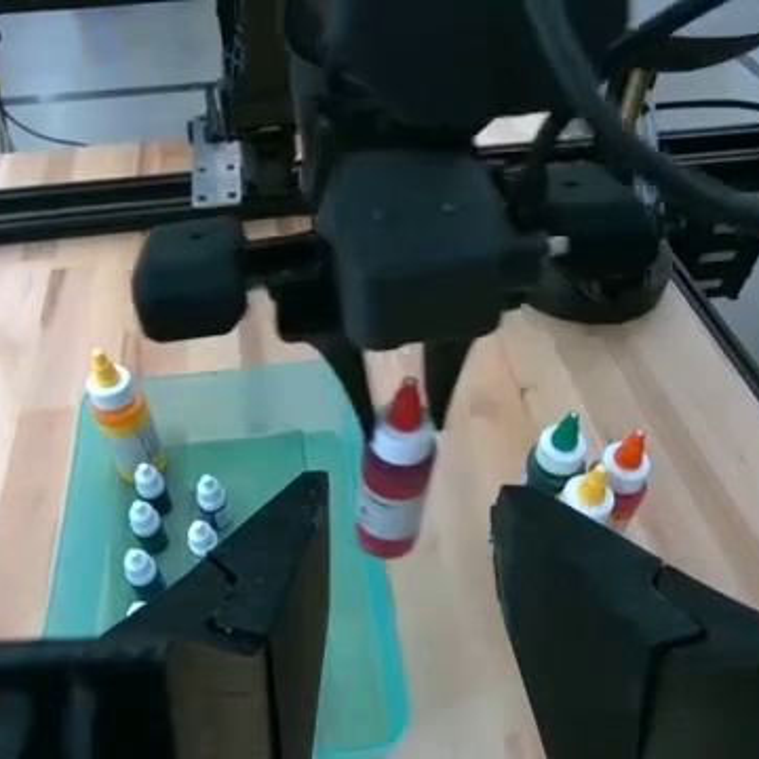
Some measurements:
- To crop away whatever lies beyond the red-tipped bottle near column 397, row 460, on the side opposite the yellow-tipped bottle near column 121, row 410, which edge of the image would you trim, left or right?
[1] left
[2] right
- 2
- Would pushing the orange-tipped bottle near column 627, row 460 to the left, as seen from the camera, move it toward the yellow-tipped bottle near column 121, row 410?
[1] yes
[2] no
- 1
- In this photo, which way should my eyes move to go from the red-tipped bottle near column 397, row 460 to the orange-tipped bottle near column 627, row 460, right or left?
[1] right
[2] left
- 1
